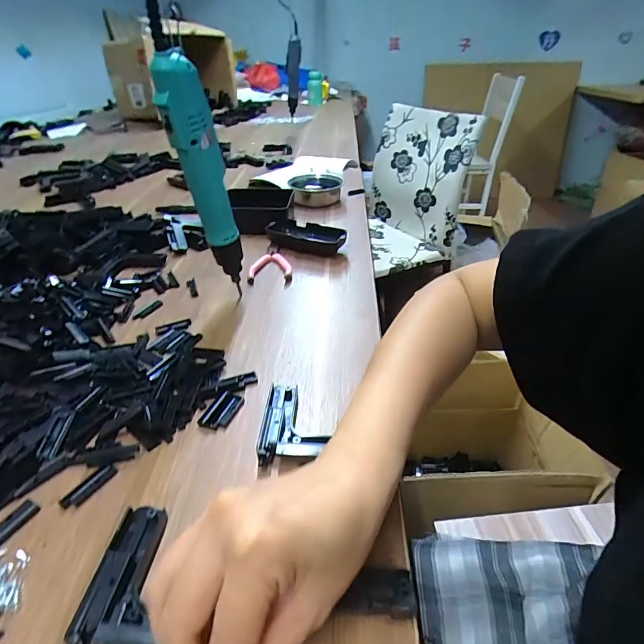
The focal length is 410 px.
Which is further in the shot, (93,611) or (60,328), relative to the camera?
(60,328)

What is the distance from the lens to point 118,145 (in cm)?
142.8

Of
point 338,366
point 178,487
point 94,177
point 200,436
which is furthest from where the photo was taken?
point 94,177

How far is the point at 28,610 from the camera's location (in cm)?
21.7

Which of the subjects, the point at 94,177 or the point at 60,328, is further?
the point at 94,177

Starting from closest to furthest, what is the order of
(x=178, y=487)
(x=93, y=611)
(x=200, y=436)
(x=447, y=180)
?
1. (x=93, y=611)
2. (x=178, y=487)
3. (x=200, y=436)
4. (x=447, y=180)

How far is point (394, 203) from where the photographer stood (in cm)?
144.3

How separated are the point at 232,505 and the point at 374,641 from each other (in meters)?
0.110

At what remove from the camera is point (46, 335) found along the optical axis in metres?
0.387

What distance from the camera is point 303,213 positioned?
0.694 meters

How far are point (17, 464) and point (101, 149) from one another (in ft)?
4.733

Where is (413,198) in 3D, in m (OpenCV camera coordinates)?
(0.307, -0.416, 1.386)

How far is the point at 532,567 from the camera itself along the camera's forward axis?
404 mm

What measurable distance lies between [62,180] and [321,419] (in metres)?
0.796

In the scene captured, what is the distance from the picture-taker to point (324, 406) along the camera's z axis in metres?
0.340

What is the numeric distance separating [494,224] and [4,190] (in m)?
1.598

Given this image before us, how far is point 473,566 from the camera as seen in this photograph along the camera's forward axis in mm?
418

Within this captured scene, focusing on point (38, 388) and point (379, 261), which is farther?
point (379, 261)

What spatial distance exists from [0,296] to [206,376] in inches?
9.70

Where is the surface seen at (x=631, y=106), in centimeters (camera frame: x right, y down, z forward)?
(152.6, -106.4, 203.8)

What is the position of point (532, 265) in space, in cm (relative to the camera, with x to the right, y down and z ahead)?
(13.6, -3.6, 26.8)

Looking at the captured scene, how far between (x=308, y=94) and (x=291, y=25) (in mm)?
881

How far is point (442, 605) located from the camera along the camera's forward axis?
0.392m
